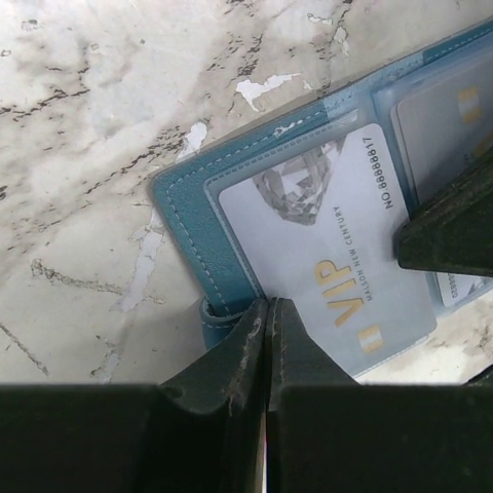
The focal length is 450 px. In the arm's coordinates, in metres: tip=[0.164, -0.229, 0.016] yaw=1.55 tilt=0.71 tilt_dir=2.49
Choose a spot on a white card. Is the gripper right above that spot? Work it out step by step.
White card: pixel (315, 213)
Going straight down, the gripper lands at: (261, 298)
Error right in the picture ~ 0.015 m
Error up in the picture ~ 0.031 m
Picture right, in the arm's axes = (cos(yaw), sin(yaw)) = (cos(1.55), sin(1.55)) = (0.021, 1.000)
Picture up, in the arm's axes = (-sin(yaw), cos(yaw)) = (-1.000, 0.021)
Move = error right * picture right + error up * picture up = 0.015 * (0.021, 1.000) + 0.031 * (-1.000, 0.021) = (-0.031, 0.016) m
Goal = tip + move = (0.164, -0.229) + (-0.031, 0.016) = (0.133, -0.213) m
Length of the move = sqrt((-0.031)**2 + 0.016**2) = 0.035 m
Lined up (within 0.02 m)? 0.035 >= 0.02, so no
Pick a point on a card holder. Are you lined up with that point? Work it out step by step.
Card holder: pixel (312, 139)
Going straight down, the gripper lands at: (261, 298)
Error right in the picture ~ 0.015 m
Error up in the picture ~ 0.054 m
Picture right, in the arm's axes = (cos(yaw), sin(yaw)) = (cos(1.55), sin(1.55)) = (0.021, 1.000)
Picture up, in the arm's axes = (-sin(yaw), cos(yaw)) = (-1.000, 0.021)
Move = error right * picture right + error up * picture up = 0.015 * (0.021, 1.000) + 0.054 * (-1.000, 0.021) = (-0.054, 0.016) m
Goal = tip + move = (0.164, -0.229) + (-0.054, 0.016) = (0.110, -0.213) m
Length of the move = sqrt((-0.054)**2 + 0.016**2) = 0.056 m
Lined up (within 0.02 m)? 0.056 >= 0.02, so no
